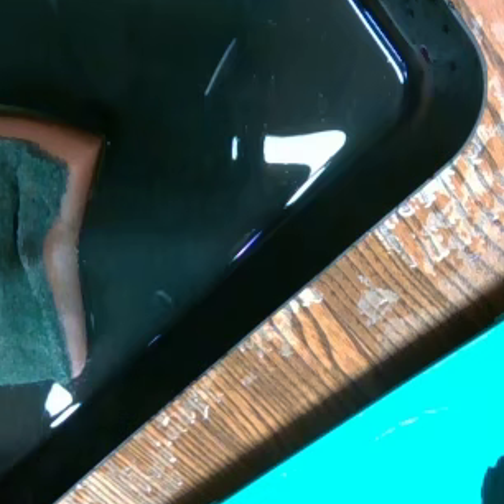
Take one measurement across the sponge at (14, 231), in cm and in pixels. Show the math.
Actual size ≈ 9.5 cm
Opposite edges: (14, 116), (14, 384)
Size in the image = 384 − 116 = 268 px
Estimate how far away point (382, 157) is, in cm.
19.2
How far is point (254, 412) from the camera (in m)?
0.25
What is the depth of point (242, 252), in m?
0.21
